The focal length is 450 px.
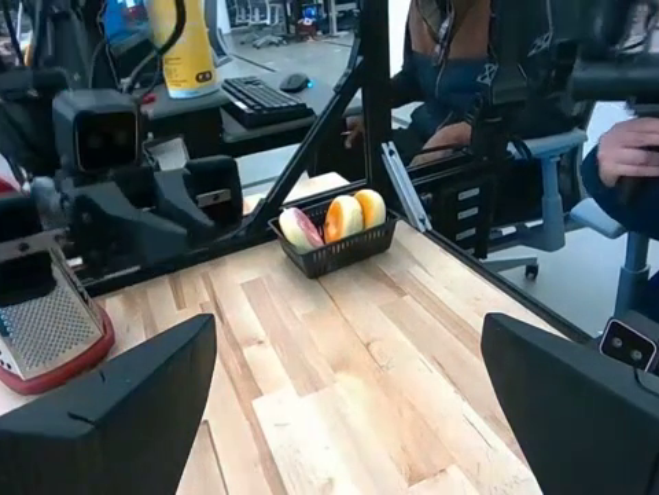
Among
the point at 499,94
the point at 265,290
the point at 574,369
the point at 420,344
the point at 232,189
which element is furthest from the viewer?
the point at 499,94

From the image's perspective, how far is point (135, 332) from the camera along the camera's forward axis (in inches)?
20.52

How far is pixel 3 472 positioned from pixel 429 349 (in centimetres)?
44.8

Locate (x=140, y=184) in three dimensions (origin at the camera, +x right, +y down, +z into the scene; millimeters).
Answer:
(-122, -40, 282)

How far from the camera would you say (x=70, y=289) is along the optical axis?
420mm

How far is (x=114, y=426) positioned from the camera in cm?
6.0

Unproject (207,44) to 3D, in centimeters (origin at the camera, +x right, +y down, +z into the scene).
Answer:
(-24.7, -41.0, 89.0)

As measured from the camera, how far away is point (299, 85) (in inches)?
46.01

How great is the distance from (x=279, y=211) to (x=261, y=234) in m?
0.044

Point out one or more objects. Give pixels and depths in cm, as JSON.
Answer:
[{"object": "black bin", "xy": [349, 257], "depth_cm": 59.9}]

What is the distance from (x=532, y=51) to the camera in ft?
2.409

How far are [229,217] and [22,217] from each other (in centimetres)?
14.5

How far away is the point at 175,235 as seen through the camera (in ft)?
0.760

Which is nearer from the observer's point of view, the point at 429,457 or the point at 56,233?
the point at 56,233

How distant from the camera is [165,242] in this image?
9.25 inches

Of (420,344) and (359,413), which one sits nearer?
(359,413)

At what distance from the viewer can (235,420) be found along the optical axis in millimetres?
404

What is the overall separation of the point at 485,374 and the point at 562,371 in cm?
37.8
